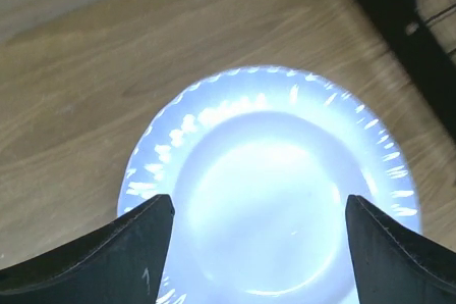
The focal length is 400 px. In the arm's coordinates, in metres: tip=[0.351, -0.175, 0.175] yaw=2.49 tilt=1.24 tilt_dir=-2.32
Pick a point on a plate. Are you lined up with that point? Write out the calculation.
Plate: pixel (260, 152)
Going straight down, the gripper lands at: (215, 247)
Gap right in the image ≈ 0.028 m
Gap up in the image ≈ 0.067 m
Image right, in the arm's axes = (cos(yaw), sin(yaw)) = (cos(2.49), sin(2.49)) = (-0.795, 0.606)
Image up, in the arm's axes = (-sin(yaw), cos(yaw)) = (-0.606, -0.795)
Move = gap right · image right + gap up · image up = 0.028 · (-0.795, 0.606) + 0.067 · (-0.606, -0.795) = (-0.063, -0.036) m
Goal = tip + move = (0.351, -0.175) + (-0.063, -0.036) = (0.288, -0.211) m
Distance to move = √((-0.063)² + (-0.036)²) = 0.073 m
Lined up (within 0.02 m)? 0.073 ≥ 0.02, so no
